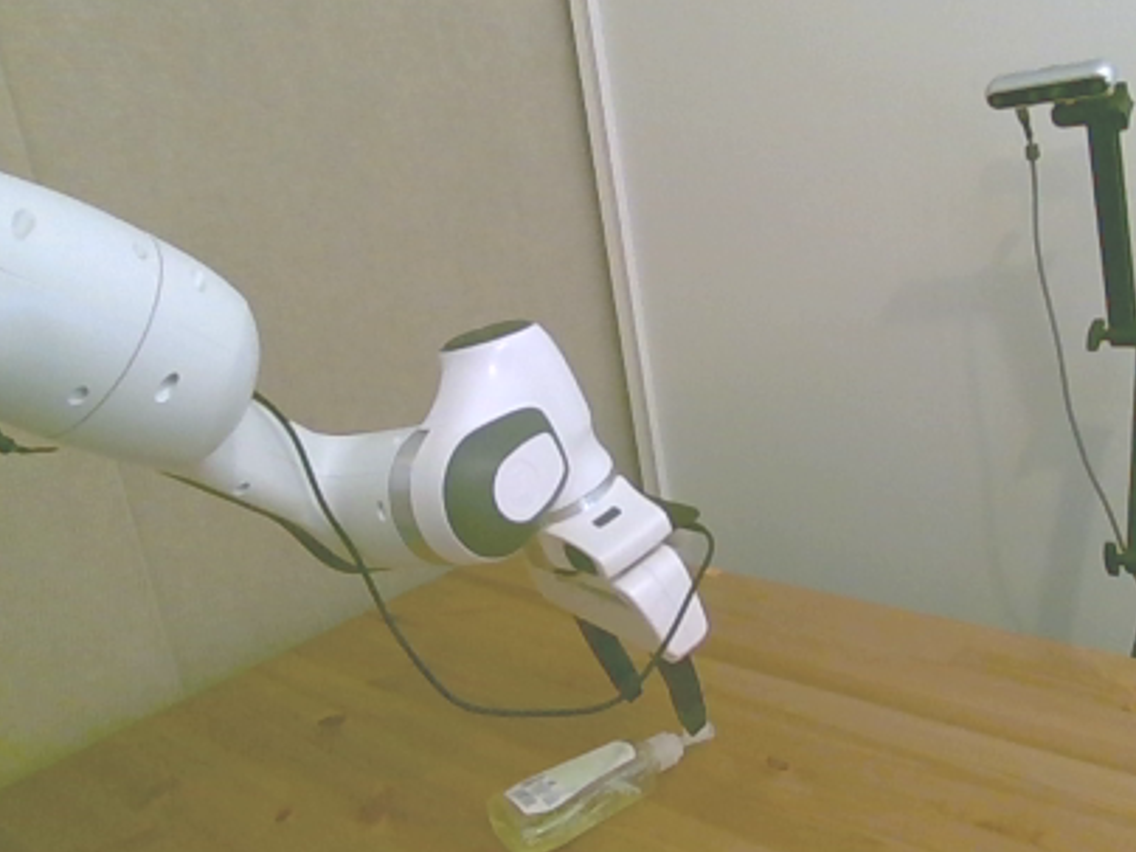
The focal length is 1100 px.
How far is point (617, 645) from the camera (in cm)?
91.0
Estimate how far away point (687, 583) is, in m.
0.775
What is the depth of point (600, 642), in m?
0.902
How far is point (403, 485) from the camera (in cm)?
69.7
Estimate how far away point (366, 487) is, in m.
0.717
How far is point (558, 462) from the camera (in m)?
0.736
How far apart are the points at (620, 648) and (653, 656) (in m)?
0.095
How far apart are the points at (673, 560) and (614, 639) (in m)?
0.165
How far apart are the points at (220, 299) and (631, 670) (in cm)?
49.9
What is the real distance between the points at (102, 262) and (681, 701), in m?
0.515
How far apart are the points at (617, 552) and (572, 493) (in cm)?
5.6
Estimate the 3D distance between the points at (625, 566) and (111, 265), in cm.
37.8
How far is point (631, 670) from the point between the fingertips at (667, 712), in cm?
4.8
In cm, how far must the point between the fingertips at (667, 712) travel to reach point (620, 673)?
5.2
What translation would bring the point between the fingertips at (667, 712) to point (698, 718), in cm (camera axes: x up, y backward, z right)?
0.8, 4.5, 2.5
